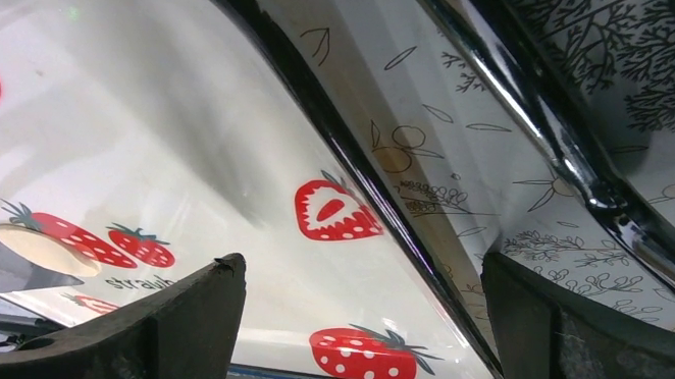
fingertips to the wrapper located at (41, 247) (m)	0.200
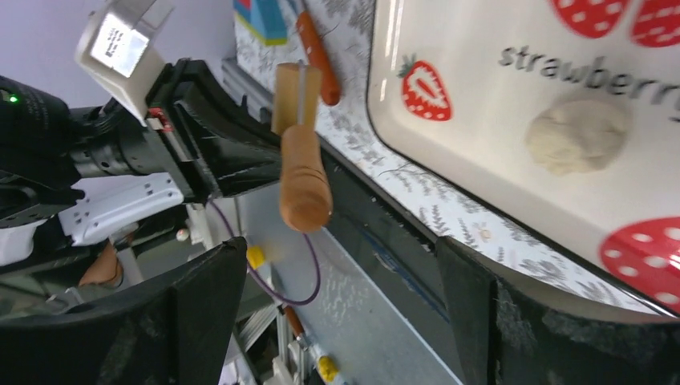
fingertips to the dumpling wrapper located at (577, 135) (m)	0.140
